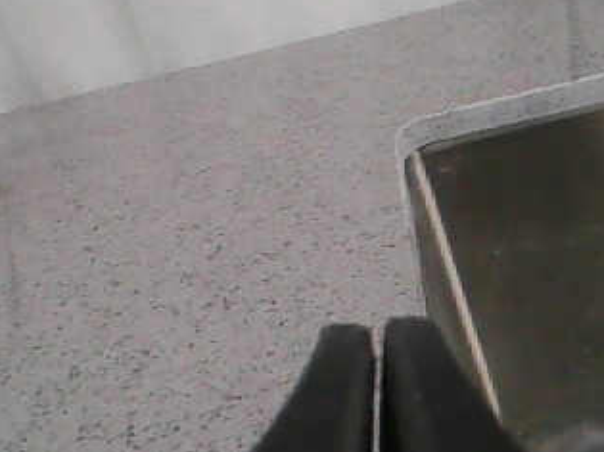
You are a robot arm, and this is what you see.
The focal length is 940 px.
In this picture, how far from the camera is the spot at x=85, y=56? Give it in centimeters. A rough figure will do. 64 cm
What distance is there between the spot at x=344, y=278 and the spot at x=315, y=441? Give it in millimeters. 269 mm
